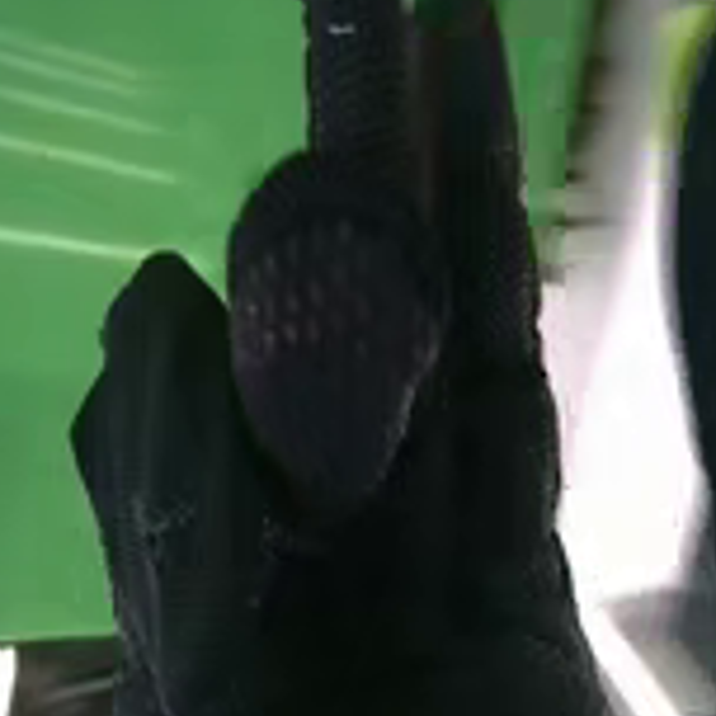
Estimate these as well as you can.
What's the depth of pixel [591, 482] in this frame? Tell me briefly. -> About 3.08 m.
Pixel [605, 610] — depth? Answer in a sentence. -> It's about 3.14 m away.
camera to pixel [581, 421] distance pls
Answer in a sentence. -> It's about 3.07 m away.
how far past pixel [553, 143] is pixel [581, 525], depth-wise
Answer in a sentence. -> Pixel [581, 525] is farther by 1.77 m.
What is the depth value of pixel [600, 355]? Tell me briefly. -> 2.93 m, roughly.
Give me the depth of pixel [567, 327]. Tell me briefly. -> Estimated at 3.06 m.
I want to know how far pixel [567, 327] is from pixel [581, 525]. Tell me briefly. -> About 0.67 m apart.
